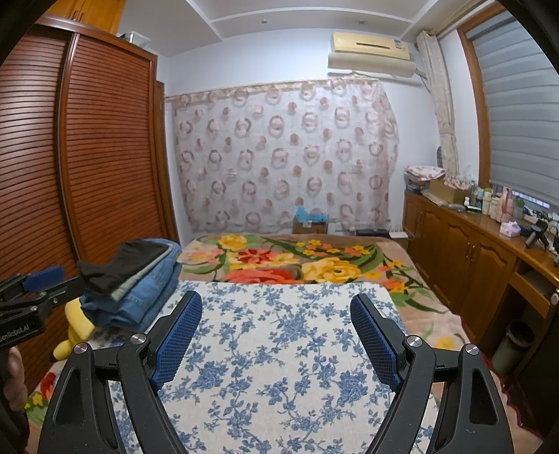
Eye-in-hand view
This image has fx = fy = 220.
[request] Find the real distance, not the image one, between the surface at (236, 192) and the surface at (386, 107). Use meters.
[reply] 1.749
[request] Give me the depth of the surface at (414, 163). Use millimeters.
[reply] 1924
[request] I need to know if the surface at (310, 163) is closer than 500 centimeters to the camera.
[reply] Yep.
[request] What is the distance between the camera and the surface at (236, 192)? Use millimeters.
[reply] 2207
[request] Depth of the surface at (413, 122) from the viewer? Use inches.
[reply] 70.7
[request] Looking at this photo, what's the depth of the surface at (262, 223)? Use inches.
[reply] 90.1
